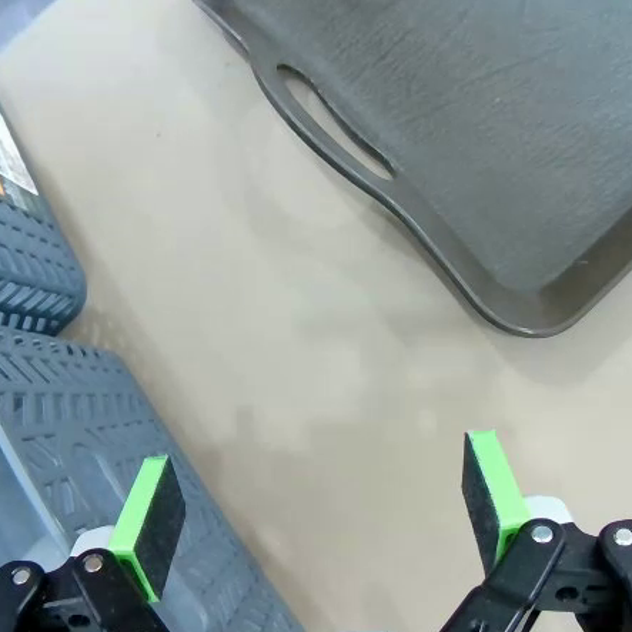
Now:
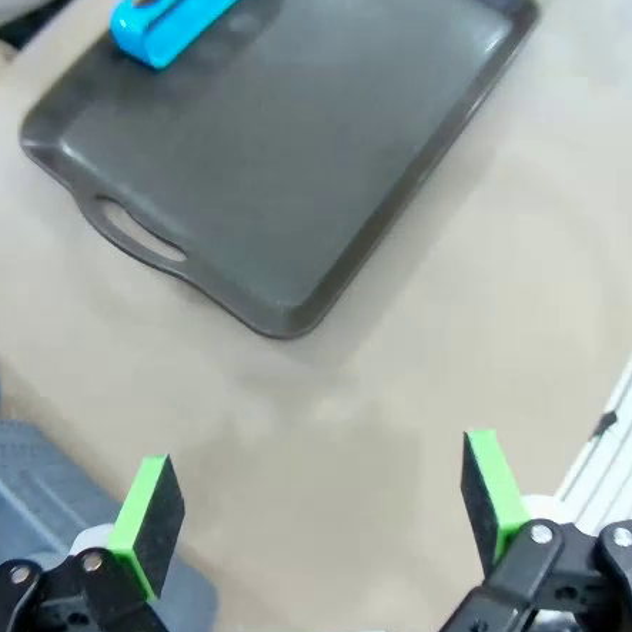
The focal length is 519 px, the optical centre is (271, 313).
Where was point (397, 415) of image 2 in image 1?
[614, 475]
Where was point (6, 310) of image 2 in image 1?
[117, 194]
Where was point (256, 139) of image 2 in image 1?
[513, 45]
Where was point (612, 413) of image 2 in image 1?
out of view
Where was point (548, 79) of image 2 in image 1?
out of view
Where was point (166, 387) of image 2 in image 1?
[321, 355]
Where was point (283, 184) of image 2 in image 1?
[544, 115]
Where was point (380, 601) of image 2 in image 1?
out of view
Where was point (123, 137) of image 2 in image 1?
[328, 0]
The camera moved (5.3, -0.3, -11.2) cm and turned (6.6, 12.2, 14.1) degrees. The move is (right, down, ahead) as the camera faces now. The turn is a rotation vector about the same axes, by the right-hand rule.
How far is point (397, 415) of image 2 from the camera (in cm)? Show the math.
Same point in image 1: (614, 475)
Lens distortion: too large to triangulate
Depth by eye ≈ 34.4 cm
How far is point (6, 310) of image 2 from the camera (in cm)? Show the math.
Same point in image 1: (117, 194)
Lens distortion: too large to triangulate
Depth by eye ≈ 37.3 cm
